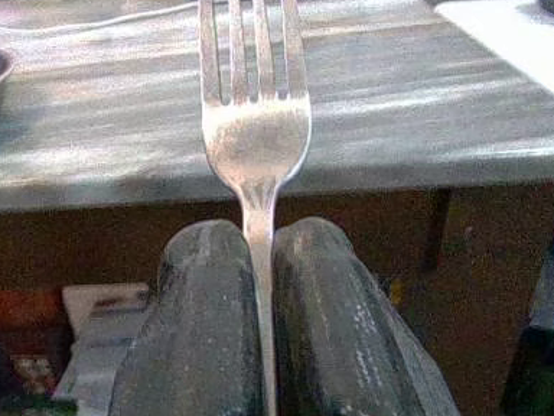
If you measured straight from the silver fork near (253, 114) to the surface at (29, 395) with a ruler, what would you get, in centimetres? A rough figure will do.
They're about 104 centimetres apart.
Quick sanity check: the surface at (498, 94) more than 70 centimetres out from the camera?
nope
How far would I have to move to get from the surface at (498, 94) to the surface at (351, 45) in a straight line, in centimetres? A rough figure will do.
Just about 14 centimetres.
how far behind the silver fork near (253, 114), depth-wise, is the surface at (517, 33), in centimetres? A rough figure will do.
Around 39 centimetres, I think.
